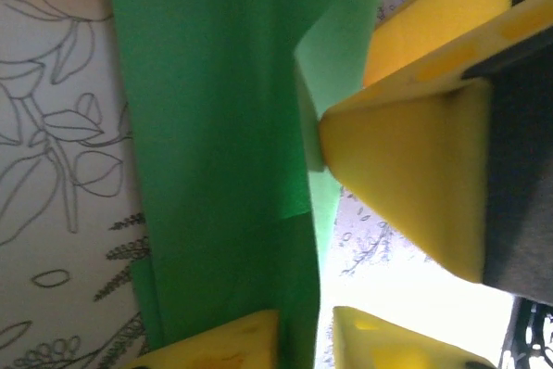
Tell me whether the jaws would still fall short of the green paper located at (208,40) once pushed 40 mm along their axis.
no
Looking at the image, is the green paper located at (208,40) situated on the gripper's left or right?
Left, no doubt.
